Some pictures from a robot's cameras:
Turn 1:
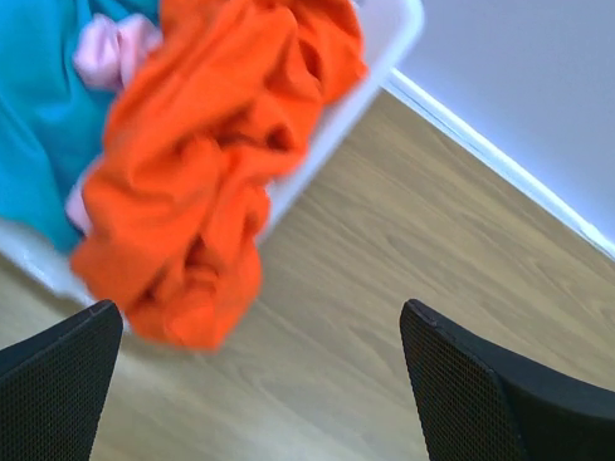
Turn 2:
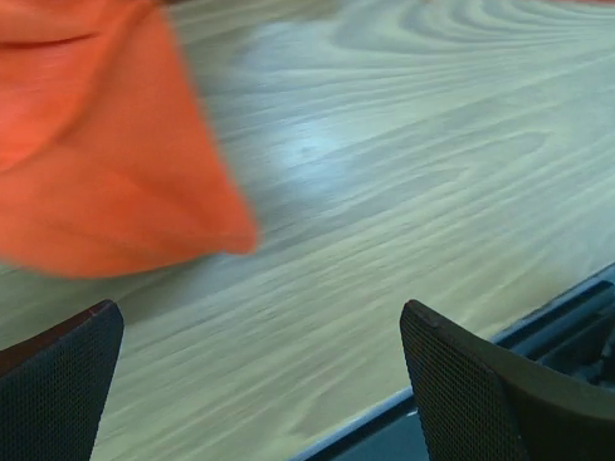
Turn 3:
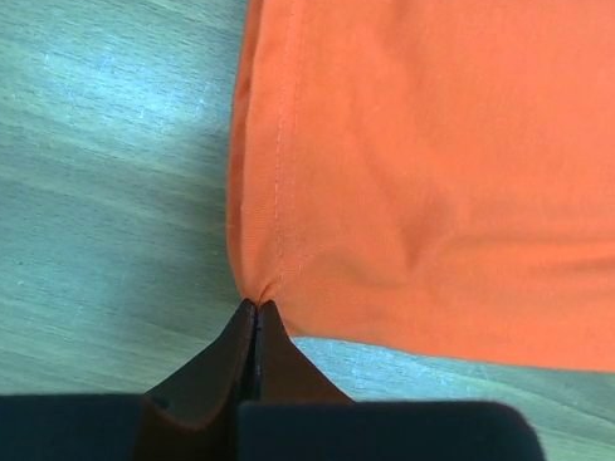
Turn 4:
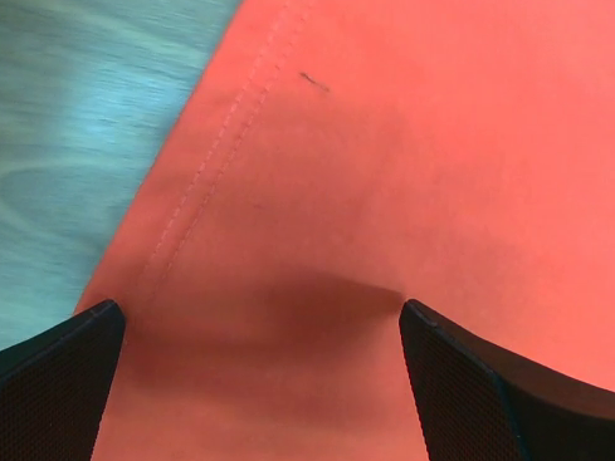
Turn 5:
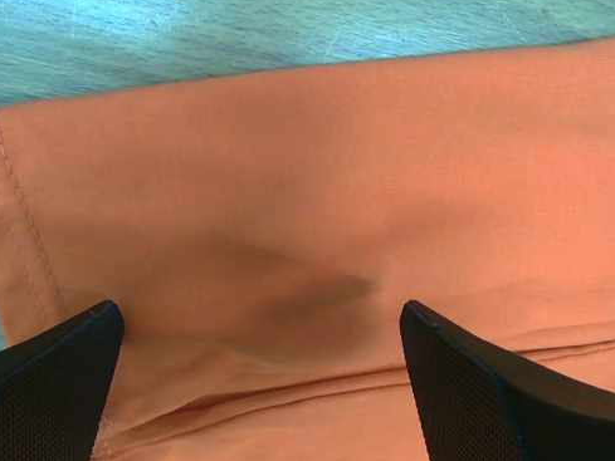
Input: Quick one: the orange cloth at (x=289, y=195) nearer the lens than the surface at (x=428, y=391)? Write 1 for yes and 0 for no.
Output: 0
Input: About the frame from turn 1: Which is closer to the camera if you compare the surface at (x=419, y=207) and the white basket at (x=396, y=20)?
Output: the white basket at (x=396, y=20)
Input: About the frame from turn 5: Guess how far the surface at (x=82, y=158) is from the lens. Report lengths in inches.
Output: 5.3 inches
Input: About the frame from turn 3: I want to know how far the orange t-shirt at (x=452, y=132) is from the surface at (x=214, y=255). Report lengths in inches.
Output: 3.7 inches
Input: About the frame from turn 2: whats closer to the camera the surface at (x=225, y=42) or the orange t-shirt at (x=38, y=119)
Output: the orange t-shirt at (x=38, y=119)
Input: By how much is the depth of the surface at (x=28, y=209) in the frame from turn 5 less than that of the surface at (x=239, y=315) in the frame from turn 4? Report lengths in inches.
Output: 1.0 inches
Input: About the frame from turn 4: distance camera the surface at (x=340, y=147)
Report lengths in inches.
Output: 6.1 inches
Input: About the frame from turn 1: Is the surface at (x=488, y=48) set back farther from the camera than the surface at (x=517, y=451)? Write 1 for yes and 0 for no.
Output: 1
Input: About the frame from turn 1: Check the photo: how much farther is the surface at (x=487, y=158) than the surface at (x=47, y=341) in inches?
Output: 16.8 inches
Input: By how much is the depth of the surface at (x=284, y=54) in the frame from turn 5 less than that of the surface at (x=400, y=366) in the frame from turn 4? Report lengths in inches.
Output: 1.0 inches
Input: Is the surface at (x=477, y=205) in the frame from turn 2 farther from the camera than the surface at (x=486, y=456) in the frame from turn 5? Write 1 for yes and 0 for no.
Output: 1
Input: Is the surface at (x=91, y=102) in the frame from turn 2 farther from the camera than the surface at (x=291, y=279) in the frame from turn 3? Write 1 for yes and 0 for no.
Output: 0
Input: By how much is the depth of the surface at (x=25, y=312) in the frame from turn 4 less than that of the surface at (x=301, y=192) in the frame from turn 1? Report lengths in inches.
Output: 11.4 inches
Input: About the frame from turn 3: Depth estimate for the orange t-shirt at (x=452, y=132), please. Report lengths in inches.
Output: 7.0 inches
